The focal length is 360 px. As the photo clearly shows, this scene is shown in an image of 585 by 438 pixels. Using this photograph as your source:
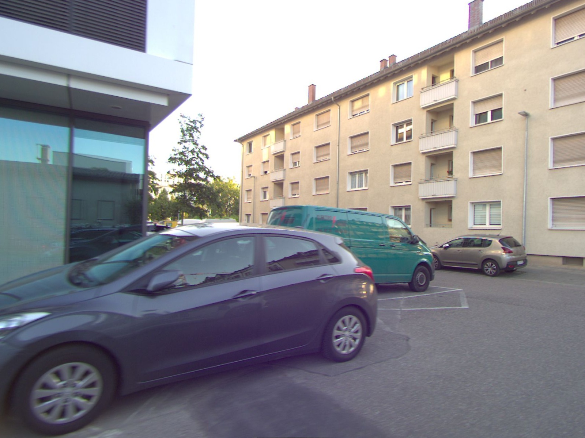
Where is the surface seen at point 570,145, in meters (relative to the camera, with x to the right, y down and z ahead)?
(12.79, -3.23, 16.44)

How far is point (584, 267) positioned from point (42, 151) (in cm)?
1986

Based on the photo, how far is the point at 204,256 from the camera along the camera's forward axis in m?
4.56

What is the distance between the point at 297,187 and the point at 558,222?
68.9 ft

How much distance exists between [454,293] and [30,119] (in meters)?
9.44

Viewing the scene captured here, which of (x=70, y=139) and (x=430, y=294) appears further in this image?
(x=430, y=294)

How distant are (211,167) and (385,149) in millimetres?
11962

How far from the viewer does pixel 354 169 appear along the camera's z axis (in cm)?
2762

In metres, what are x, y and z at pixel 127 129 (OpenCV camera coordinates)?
(-3.36, -1.75, 7.37)

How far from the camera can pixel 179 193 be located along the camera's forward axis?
23.7 m

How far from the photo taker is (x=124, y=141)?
692cm

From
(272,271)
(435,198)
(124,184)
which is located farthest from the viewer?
(435,198)

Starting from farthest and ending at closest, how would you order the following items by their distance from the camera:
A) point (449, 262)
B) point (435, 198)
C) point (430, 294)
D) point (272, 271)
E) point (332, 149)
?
1. point (332, 149)
2. point (435, 198)
3. point (449, 262)
4. point (430, 294)
5. point (272, 271)

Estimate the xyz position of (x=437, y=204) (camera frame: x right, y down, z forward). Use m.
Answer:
(9.33, -0.90, 23.00)

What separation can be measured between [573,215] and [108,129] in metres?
18.8

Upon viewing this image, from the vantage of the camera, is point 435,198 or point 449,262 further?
point 435,198

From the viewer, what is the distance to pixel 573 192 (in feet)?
52.7

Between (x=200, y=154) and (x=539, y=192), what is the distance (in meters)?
18.6

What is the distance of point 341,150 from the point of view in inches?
1140

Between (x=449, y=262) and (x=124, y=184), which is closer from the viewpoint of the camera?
(x=449, y=262)

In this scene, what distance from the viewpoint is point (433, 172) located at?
23327mm

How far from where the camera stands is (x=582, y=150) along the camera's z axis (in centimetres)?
1608

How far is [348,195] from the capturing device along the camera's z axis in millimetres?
28112
